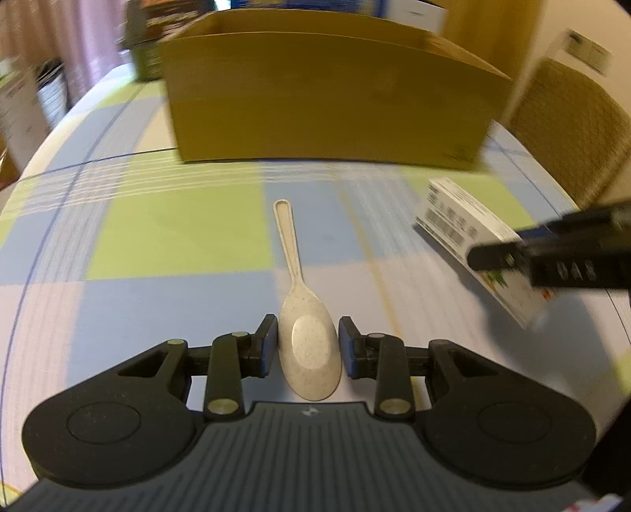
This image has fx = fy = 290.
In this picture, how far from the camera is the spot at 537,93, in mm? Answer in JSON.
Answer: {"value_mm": 618}
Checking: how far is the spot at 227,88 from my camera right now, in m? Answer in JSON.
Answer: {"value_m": 0.212}
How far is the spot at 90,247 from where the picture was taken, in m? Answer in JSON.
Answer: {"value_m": 0.193}
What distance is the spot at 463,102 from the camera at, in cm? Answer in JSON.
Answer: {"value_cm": 23.5}
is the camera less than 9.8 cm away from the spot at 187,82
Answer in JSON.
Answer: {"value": false}
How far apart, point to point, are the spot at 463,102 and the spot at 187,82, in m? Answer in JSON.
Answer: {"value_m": 0.256}
